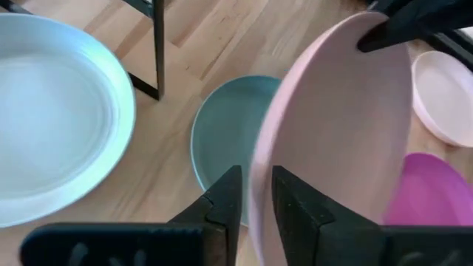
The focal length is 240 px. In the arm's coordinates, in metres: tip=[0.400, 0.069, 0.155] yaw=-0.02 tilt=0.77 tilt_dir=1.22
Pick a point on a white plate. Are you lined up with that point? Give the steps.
White plate: pixel (68, 94)
Spot straight below the gripper: (260, 176)
Gap right in the image ≈ -0.145 m
Gap up in the image ≈ 0.105 m
Image right, in the arm's axes = (cos(yaw), sin(yaw)) = (cos(-0.02), sin(-0.02)) = (1.000, -0.020)
Image up, in the arm's axes = (-sin(yaw), cos(yaw)) = (0.020, 1.000)
Move = gap right * image right + gap up * image up = -0.145 * (1.000, -0.020) + 0.105 * (0.020, 1.000) = (-0.143, 0.108) m
Goal = tip + move = (0.400, 0.069) + (-0.143, 0.108) = (0.257, 0.177) m
Distance to move = sqrt((-0.143)^2 + 0.108^2) = 0.179 m
Lined up (within 0.02 m)? 0.179 >= 0.02, so no
